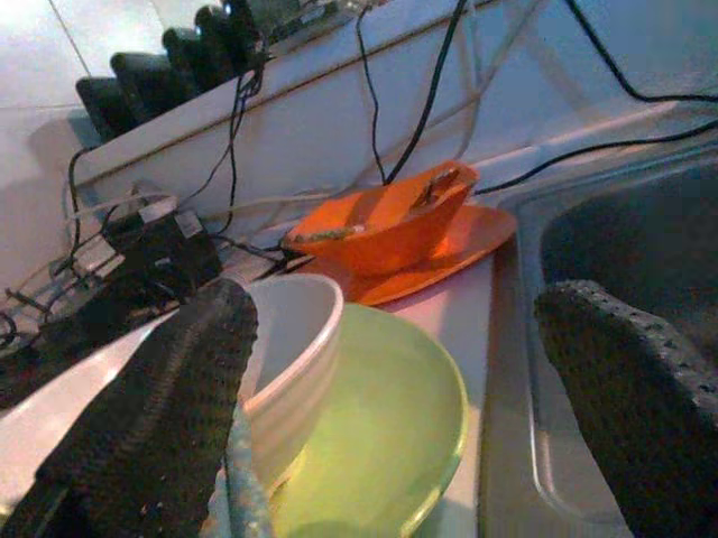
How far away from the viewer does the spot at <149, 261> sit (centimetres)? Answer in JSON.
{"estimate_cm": 60}
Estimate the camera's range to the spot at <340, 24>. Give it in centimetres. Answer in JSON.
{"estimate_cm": 49}
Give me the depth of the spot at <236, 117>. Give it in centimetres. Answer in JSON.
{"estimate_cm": 58}
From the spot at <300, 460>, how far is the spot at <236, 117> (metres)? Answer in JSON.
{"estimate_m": 0.49}
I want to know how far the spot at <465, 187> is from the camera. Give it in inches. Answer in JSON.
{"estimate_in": 14}
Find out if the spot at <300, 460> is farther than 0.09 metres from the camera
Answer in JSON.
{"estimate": true}
